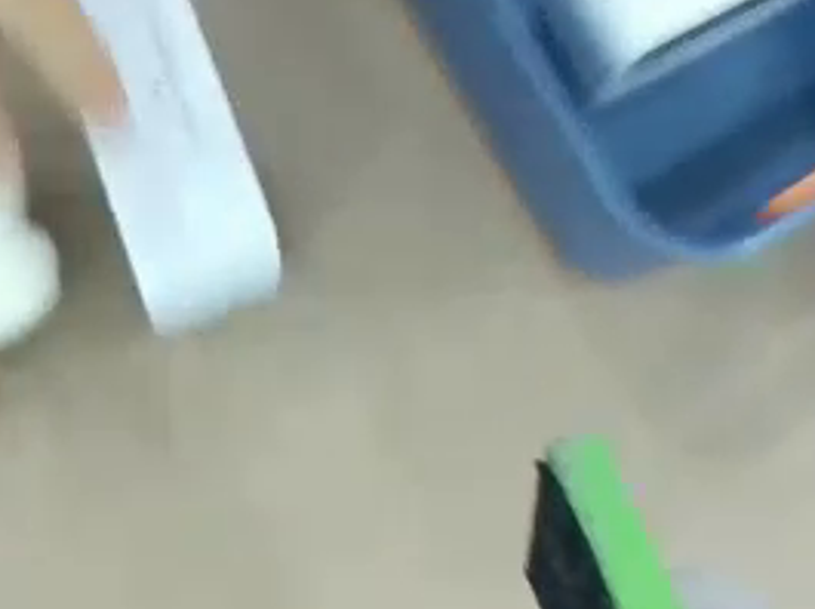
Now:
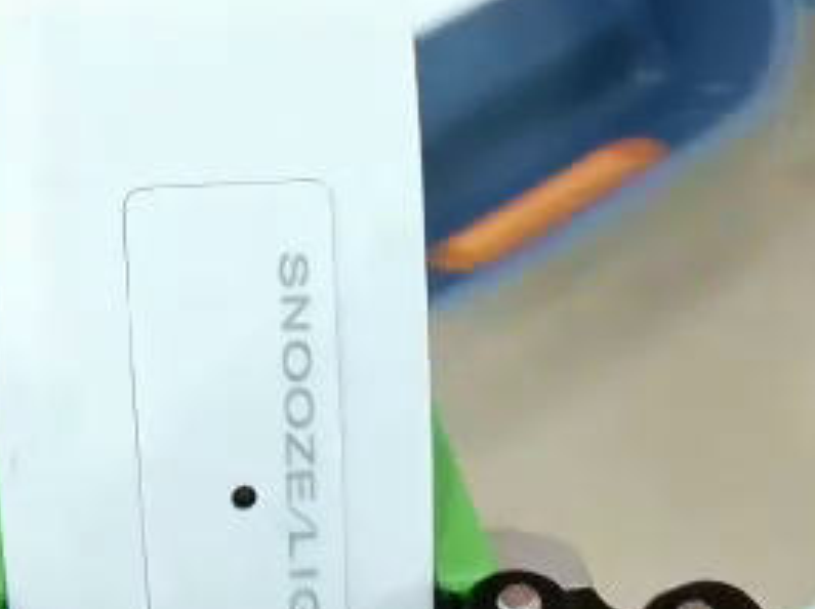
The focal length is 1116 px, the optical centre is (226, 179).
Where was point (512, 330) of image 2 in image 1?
[795, 310]
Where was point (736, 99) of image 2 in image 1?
out of view
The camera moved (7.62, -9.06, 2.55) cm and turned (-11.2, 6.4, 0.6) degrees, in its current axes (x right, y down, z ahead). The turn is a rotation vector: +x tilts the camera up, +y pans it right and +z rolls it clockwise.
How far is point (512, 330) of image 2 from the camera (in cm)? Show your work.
Same point in image 1: (795, 310)
Lens distortion: too large to triangulate
Estimated depth ≈ 41.4 cm
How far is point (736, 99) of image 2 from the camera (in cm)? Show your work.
Same point in image 1: out of view, so can't triangulate
Estimated depth ≈ 33.6 cm
